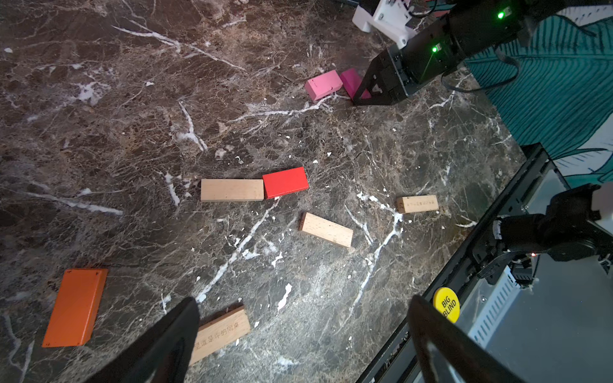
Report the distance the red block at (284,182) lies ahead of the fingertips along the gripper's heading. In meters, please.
0.200 m
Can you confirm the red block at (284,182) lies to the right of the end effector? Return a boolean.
false
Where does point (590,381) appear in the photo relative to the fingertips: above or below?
below
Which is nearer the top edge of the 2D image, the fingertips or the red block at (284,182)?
the red block at (284,182)
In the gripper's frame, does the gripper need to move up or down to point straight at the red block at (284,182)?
down
